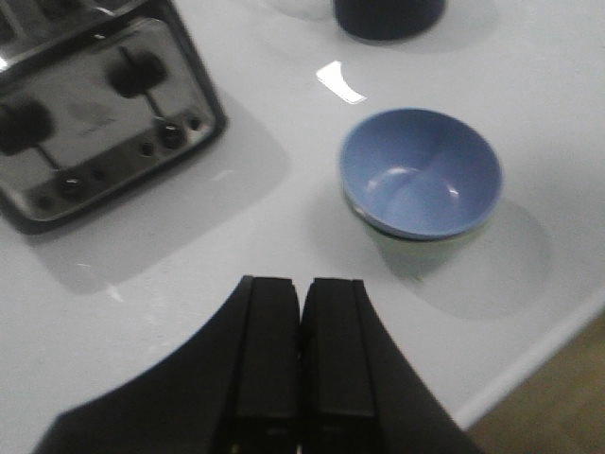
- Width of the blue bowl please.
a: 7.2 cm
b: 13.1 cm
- b
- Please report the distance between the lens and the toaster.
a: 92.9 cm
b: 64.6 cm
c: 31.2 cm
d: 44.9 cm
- d
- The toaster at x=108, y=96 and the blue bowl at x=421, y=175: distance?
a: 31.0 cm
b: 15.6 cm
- a
